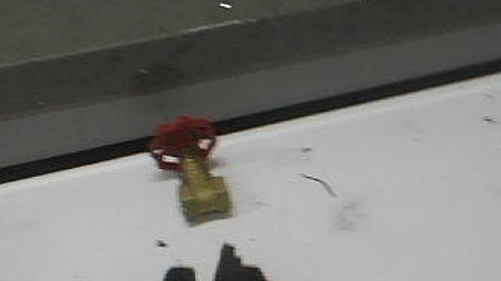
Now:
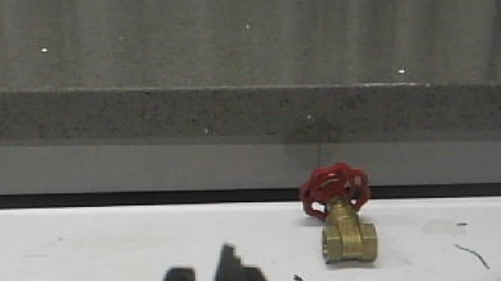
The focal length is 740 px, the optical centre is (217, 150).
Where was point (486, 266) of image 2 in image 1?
[332, 194]
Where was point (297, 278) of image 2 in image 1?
[161, 244]
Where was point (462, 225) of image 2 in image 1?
[306, 151]
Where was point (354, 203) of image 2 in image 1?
[203, 152]
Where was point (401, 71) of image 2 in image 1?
[227, 6]
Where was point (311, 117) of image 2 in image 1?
[146, 70]
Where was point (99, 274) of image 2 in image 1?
out of view
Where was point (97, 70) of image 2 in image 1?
out of view
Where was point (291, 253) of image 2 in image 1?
[150, 215]
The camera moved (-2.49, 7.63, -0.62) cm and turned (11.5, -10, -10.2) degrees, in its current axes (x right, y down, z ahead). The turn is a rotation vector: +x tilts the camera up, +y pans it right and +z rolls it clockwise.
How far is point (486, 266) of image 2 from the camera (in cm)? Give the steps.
Same point in image 1: (332, 194)
Lens distortion: small
With the camera's turn undone = (332, 194) rotated by (-11.5, 10, 10.2) degrees = (452, 386)
Parallax in y = 386 - 266 = 120 px
Pixels from centre = 386 - 150 = 236 px
Depth = (focal length * move down - pixels from centre * move ahead) / parallax = (740 * 7.63 - 236 * (-0.62)) / 120 = (5646.2 - (-146.32)) / 120 = 5792.52 / 120 = 48.3 cm
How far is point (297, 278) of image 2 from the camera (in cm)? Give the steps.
Same point in image 1: (161, 244)
Lens distortion: small
With the camera's turn undone = (161, 244) rotated by (-11.5, 10, 10.2) degrees = (260, 400)
Parallax in y = 400 - 278 = 122 px
Pixels from centre = 400 - 150 = 250 px
Depth = (focal length * move down - pixels from centre * move ahead) / parallax = (740 * 7.63 - 250 * (-0.62)) / 122 = (5646.2 - (-155)) / 122 = 5801.2 / 122 = 47.6 cm
